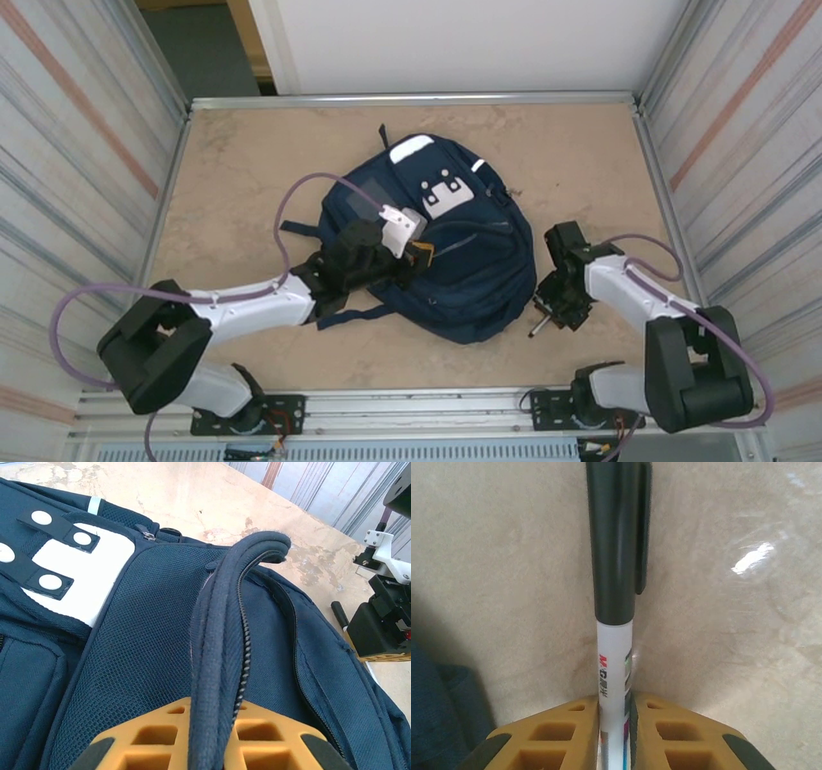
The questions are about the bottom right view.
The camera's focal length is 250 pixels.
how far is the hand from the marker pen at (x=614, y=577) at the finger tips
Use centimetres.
Approximately 5.5 centimetres.
